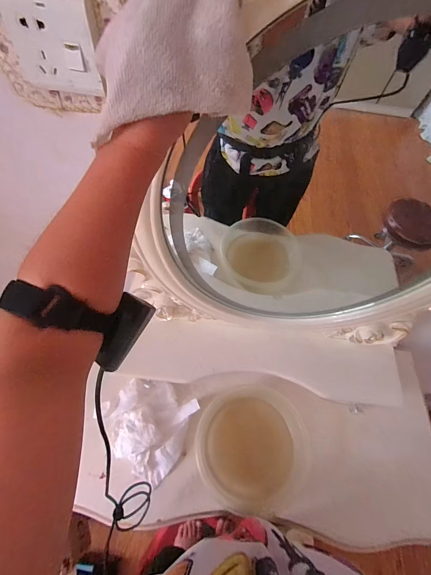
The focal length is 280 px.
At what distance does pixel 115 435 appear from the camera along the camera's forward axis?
26.22 inches

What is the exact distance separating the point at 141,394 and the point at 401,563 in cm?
67.3

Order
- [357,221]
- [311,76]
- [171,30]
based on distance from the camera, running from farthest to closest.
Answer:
[357,221]
[311,76]
[171,30]

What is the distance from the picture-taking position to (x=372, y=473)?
697 mm

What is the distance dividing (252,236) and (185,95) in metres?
0.749

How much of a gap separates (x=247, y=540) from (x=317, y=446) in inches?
22.61

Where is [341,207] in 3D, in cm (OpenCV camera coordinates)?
(85.6, -54.5, 192.7)

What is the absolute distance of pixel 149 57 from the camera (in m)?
0.185

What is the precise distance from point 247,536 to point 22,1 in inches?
20.30

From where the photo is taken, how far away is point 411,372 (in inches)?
32.10

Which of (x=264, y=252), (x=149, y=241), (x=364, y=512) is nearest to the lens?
(x=149, y=241)

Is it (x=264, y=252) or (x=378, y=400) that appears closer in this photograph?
(x=378, y=400)

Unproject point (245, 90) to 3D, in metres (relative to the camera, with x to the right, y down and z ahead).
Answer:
(0.023, -0.151, 0.217)

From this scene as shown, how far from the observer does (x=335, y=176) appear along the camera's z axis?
6.293ft

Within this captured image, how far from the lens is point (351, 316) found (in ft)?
2.084

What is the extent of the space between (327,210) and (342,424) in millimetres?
1583

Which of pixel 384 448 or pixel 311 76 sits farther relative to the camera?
pixel 384 448

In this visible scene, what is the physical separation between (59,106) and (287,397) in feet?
2.458

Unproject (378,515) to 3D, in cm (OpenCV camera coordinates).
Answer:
(38.2, 53.3, 66.3)

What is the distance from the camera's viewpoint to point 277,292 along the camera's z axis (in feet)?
2.903

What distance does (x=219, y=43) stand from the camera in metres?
0.187

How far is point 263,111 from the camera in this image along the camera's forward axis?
23.06 inches

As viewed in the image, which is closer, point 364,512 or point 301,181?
point 364,512
